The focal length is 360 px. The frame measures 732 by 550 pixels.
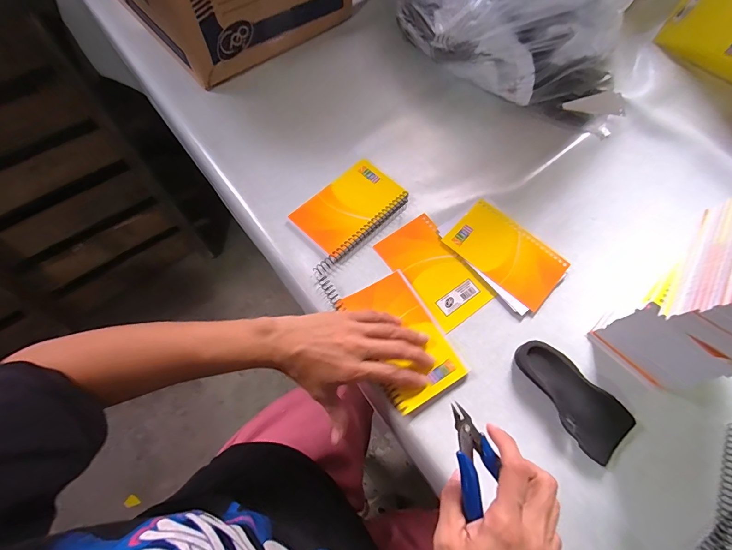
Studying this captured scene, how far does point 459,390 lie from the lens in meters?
0.353

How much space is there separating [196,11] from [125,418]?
1067 mm

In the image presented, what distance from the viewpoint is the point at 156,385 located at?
12.36 inches

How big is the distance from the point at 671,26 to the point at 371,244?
0.603m

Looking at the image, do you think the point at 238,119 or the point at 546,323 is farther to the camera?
the point at 238,119

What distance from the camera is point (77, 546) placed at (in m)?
0.193

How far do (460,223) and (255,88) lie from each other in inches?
13.81

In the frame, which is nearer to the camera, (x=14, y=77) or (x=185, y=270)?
(x=14, y=77)

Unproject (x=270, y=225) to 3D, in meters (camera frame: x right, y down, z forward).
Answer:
(-0.113, -0.058, 0.424)

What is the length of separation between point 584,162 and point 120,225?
1.178 m

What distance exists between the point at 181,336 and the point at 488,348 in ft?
0.975

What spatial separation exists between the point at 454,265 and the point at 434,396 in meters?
0.148

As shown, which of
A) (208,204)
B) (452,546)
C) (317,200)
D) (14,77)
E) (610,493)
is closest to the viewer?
(452,546)

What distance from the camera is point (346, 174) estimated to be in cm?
45.2

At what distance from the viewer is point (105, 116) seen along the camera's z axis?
0.904 m

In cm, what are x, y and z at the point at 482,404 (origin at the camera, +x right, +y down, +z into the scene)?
(11.3, 12.5, 34.6)

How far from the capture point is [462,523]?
251 mm

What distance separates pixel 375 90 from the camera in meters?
0.501

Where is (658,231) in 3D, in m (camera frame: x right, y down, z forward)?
(0.357, -0.053, 0.437)

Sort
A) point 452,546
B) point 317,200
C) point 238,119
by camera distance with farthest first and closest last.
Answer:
point 238,119, point 317,200, point 452,546

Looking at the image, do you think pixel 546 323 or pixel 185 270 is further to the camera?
pixel 185 270

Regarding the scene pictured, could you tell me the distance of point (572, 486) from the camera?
0.322 m

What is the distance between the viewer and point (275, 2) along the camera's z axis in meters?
0.492
